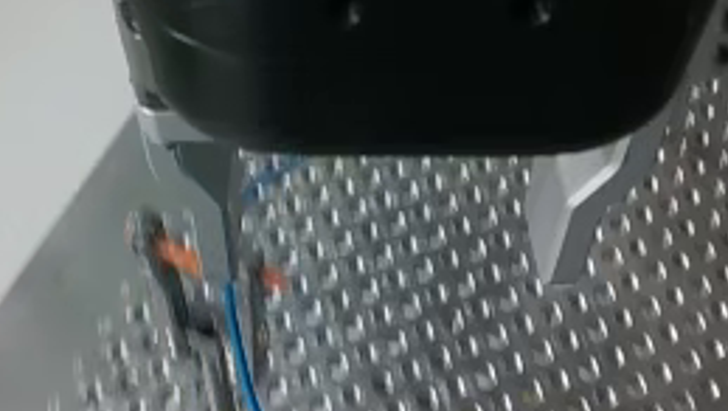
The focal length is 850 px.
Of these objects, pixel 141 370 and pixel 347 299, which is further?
pixel 347 299

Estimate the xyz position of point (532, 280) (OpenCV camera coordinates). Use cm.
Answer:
(7.8, 3.5, 40.1)

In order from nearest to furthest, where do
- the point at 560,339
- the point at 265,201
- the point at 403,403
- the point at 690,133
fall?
1. the point at 403,403
2. the point at 560,339
3. the point at 265,201
4. the point at 690,133

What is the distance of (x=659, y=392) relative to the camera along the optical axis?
0.371 m

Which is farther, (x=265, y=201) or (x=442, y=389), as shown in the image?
(x=265, y=201)

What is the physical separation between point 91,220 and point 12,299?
0.170 feet

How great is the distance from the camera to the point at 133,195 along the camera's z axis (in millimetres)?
416

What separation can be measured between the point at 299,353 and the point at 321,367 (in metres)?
0.013

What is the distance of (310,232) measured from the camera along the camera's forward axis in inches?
16.14

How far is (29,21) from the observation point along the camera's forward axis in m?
0.486

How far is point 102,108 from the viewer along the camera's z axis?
0.451 m

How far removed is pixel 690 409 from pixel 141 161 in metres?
0.279

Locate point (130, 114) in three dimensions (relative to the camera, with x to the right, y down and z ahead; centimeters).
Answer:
(-12.4, -4.9, 45.0)

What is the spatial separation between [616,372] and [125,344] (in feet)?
0.702

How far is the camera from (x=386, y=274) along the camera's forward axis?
397 millimetres

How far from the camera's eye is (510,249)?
410 mm

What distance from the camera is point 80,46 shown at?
18.79 inches

